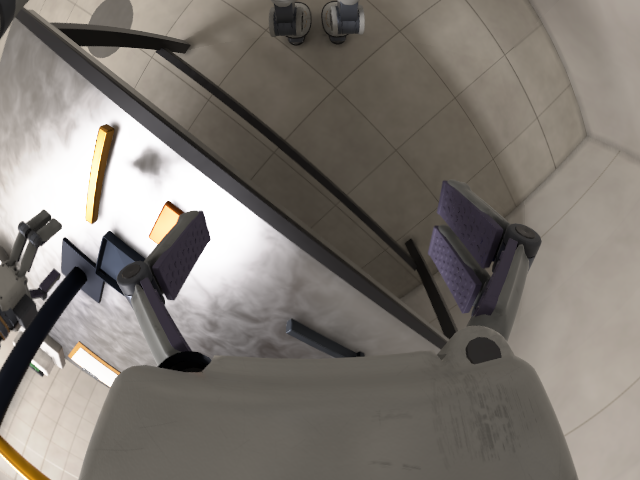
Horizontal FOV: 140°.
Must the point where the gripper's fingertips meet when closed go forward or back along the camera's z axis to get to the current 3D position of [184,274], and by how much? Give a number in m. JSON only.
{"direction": "back", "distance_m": 0.025}

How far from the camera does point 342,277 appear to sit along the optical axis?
1.370 feet

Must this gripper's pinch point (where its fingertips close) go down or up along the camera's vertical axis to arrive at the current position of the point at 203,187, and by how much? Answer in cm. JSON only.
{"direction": "up", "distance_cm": 6.5}

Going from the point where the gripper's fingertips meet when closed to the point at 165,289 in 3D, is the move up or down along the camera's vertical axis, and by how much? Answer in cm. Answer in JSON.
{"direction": "down", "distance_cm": 3.0}

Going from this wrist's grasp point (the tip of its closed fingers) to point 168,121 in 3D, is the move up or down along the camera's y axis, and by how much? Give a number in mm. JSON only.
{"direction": "up", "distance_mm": 164}

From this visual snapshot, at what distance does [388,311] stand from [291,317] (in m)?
0.186

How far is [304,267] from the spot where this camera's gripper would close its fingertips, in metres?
0.297

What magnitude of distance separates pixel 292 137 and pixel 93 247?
3.017 ft

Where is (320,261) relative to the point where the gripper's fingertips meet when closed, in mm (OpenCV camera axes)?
(0, 43, 269)

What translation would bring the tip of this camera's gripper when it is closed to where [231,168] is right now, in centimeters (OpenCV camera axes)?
(-13.3, -9.7, 23.6)

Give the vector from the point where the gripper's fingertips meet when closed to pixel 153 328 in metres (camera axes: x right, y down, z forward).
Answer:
(-0.049, 0.035, -0.068)

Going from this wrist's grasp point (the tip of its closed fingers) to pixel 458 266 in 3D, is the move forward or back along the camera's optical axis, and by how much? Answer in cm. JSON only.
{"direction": "back", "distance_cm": 2.4}

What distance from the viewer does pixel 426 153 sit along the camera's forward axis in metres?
1.140

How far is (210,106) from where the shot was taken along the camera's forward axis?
1.008 meters

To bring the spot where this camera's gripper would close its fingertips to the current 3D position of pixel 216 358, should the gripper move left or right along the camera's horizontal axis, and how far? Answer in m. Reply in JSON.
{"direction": "left", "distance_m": 0.020}

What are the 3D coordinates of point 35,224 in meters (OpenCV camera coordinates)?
(-0.383, -0.021, 0.201)

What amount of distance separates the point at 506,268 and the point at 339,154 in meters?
1.164

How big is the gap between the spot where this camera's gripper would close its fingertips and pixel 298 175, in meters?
1.122

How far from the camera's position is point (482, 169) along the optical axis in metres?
1.170

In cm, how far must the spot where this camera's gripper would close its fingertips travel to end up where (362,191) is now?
116.6
